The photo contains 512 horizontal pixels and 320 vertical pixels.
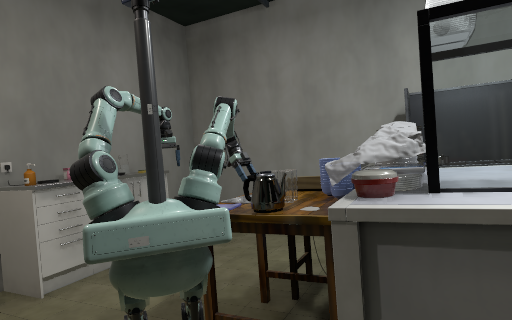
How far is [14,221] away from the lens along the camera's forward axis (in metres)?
2.68

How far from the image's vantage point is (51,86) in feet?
10.72

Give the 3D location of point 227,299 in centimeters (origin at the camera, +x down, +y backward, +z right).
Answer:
(95.3, -231.2, -19.5)

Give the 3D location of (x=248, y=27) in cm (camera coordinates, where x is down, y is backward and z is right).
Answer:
(-184.8, -472.3, -10.5)

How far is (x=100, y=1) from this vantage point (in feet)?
12.57

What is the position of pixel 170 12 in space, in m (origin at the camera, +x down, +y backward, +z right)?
(-2.031, -4.664, -1.177)

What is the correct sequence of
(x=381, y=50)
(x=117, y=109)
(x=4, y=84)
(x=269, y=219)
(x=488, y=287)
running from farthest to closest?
(x=381, y=50)
(x=4, y=84)
(x=269, y=219)
(x=117, y=109)
(x=488, y=287)

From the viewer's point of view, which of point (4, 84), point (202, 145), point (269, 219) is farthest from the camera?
point (4, 84)

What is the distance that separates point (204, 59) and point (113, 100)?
4095mm

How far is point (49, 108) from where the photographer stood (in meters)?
3.24

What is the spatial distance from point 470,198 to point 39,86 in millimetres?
3516

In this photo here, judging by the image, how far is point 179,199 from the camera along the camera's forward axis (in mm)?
1048

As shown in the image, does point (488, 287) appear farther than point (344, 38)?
No

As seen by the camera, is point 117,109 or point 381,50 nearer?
point 117,109

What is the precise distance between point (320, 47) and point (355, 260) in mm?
3734

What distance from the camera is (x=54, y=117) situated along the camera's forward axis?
10.746 feet

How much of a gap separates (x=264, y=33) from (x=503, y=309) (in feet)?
14.20

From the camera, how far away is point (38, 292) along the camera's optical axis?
2588 mm

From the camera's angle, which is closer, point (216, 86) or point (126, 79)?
point (126, 79)

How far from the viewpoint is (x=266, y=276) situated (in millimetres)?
2210

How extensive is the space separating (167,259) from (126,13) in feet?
13.36

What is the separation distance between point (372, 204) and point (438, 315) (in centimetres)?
34.9

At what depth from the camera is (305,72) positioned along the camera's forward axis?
439.4 centimetres
